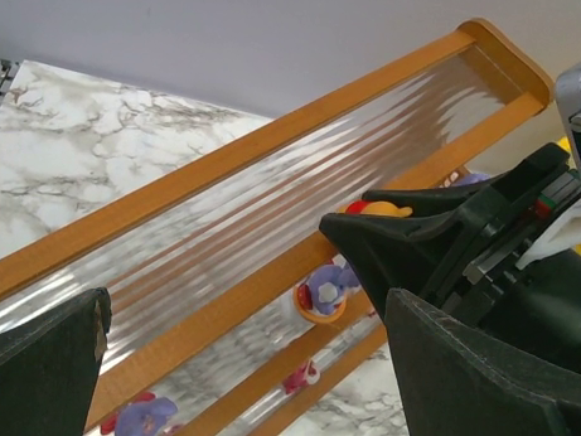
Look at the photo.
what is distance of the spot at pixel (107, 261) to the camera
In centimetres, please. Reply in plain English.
Relative to the camera, the spot at pixel (107, 261) sits at a depth of 28.5 centimetres.
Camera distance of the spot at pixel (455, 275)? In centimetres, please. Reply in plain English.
The depth of the spot at pixel (455, 275) is 21.0 centimetres.
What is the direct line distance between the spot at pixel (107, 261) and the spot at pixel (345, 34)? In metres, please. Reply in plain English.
From the spot at pixel (107, 261) to the spot at pixel (345, 34) it is 0.459 metres.
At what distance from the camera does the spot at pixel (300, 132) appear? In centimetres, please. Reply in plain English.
The range from the camera to the spot at pixel (300, 132) is 35.9 centimetres.
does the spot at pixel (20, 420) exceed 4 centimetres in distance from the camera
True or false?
True
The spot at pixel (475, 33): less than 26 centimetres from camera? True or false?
False
